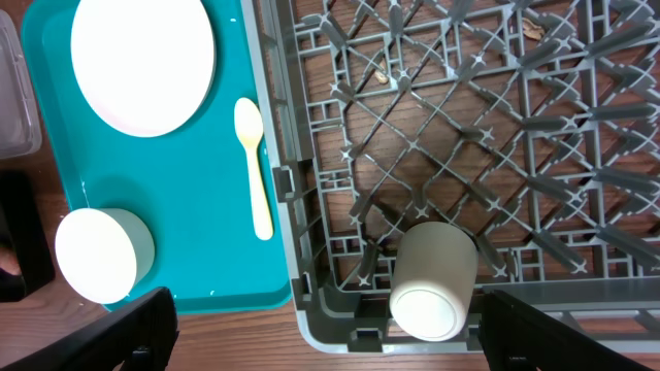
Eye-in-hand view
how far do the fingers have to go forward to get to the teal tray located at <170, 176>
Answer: around 30.4 centimetres
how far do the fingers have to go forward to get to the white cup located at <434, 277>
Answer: around 12.6 centimetres
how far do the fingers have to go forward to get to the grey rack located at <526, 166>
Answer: around 21.8 centimetres
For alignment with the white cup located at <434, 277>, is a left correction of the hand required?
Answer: no
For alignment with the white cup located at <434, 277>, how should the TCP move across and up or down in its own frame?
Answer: 7.9 centimetres right and 9.5 centimetres down
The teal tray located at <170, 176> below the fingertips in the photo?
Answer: no
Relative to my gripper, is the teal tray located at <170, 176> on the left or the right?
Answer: left
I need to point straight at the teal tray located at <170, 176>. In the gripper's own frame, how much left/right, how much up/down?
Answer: 19.4 centimetres left and 9.1 centimetres down
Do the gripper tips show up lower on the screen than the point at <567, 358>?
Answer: no
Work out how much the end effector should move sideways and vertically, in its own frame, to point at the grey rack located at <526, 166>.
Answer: 18.4 centimetres right and 4.2 centimetres down
